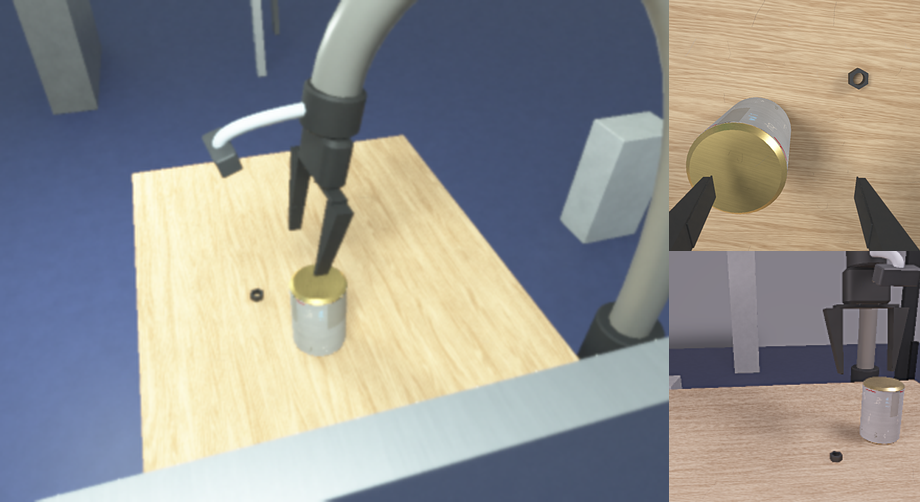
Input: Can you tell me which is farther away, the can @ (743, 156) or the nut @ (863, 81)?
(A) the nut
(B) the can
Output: A
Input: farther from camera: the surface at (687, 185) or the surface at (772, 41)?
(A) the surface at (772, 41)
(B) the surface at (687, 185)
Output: B
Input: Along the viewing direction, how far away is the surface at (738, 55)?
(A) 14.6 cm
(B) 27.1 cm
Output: B
